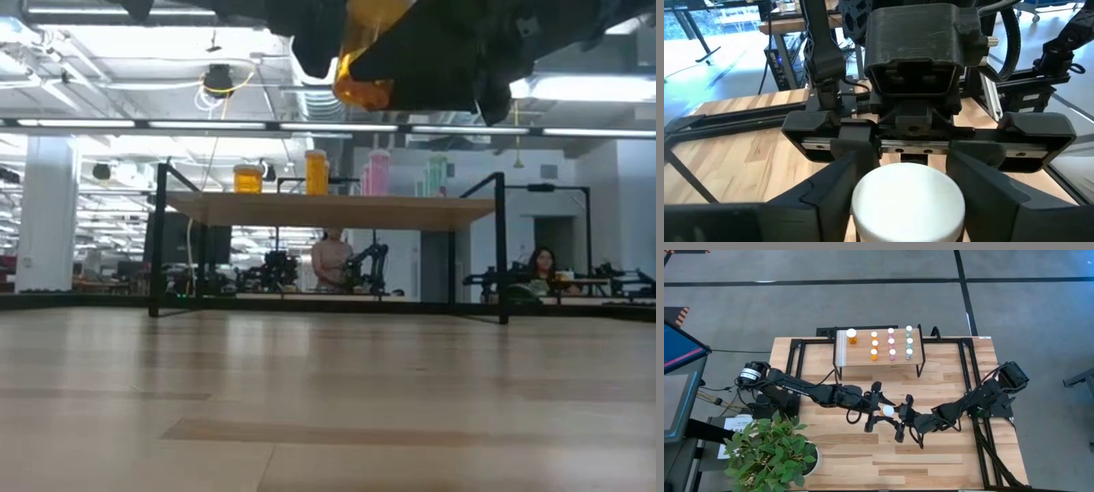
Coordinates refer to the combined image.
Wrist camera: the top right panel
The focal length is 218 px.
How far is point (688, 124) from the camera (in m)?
0.519
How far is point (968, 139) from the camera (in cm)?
14.9
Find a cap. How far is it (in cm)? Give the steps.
Pixel: (907, 201)
Edges: (852, 202), (964, 202)
Size in the image = 964 - 852 = 112 px
True size ≈ 4.3 cm
Distance = focal length * true size / size in the image = 218 * 4.3 / 112 = 8.4 cm
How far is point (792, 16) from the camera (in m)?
1.631
